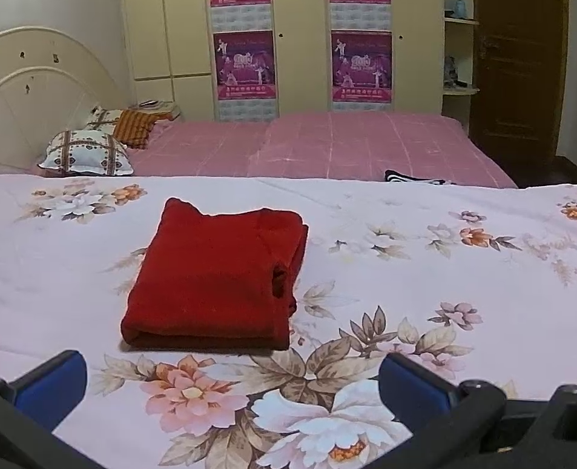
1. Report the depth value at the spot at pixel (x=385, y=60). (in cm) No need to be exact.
271 cm
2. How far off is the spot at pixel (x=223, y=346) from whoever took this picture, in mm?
442 mm
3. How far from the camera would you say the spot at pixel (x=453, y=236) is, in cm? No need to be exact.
65 cm
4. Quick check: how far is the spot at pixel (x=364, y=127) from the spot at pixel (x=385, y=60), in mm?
968 mm
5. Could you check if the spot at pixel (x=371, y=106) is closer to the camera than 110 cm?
no
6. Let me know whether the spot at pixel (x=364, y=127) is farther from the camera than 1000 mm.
yes
